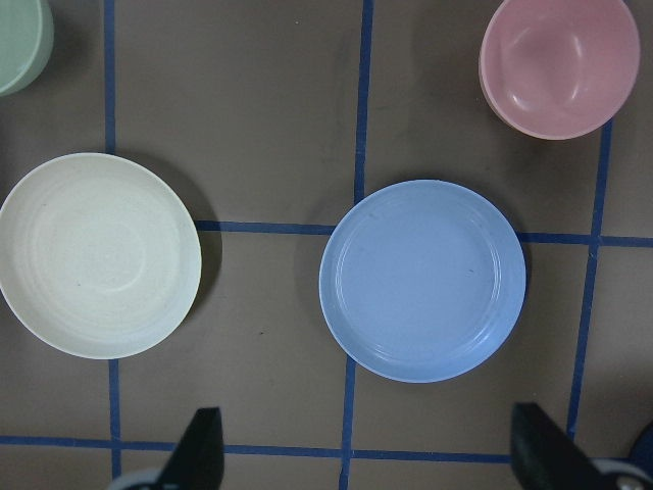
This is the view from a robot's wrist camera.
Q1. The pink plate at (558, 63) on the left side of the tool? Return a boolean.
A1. False

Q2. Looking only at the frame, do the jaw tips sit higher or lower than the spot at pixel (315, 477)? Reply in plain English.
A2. In the frame, the jaw tips appear higher than the spot at pixel (315, 477).

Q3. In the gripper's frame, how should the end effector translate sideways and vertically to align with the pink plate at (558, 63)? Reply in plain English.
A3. The alignment correction needed for the pink plate at (558, 63) in the end effector's frame is 203 millimeters right and 195 millimeters up.

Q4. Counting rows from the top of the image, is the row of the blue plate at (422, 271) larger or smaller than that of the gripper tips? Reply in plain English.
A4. The row number is smaller for the blue plate at (422, 271).

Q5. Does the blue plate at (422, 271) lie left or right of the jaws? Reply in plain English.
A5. To reach the blue plate at (422, 271), the hand has to go right.

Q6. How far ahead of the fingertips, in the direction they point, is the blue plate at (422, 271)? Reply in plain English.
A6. Moving straight along its axis, the tool tip reaches the level of the blue plate at (422, 271) after 322 millimeters.

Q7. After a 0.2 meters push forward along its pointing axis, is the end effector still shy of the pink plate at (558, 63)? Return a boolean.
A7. True

